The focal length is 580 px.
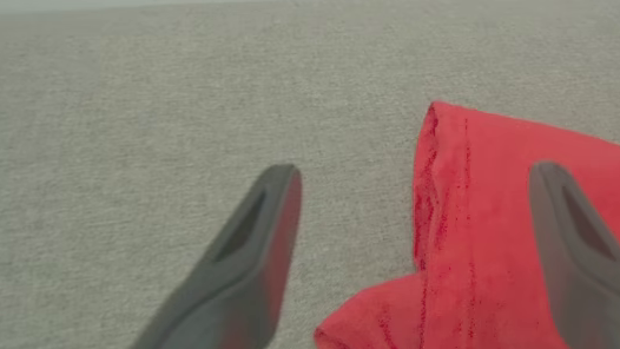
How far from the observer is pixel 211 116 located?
315 millimetres

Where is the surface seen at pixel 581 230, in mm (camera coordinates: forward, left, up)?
(81, -40, -9)

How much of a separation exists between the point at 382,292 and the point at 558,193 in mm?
132

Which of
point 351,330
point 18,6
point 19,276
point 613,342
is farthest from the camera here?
point 18,6

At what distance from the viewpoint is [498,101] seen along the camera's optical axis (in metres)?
0.320

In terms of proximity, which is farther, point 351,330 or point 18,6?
point 18,6

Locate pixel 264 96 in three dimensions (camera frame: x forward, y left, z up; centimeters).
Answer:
(32.8, 2.5, 4.4)

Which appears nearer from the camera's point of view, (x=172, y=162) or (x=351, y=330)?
(x=351, y=330)

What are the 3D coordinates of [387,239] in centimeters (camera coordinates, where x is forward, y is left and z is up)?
(25.0, -3.3, -2.8)

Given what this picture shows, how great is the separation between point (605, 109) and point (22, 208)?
29.8cm

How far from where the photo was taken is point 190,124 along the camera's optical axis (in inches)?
12.25

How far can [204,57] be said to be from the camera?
366 mm

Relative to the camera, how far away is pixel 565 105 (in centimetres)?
31.6

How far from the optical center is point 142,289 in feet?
0.779

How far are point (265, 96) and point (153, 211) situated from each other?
0.095m

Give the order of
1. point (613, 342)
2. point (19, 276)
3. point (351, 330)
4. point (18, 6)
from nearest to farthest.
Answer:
point (613, 342), point (351, 330), point (19, 276), point (18, 6)

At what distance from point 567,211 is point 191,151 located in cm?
23.2

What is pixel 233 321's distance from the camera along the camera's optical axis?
3.17 inches

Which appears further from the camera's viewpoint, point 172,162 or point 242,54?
point 242,54

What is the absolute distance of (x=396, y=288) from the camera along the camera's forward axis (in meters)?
0.212

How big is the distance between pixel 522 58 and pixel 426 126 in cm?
10.9

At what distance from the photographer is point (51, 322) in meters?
0.230

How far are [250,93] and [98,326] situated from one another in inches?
5.84
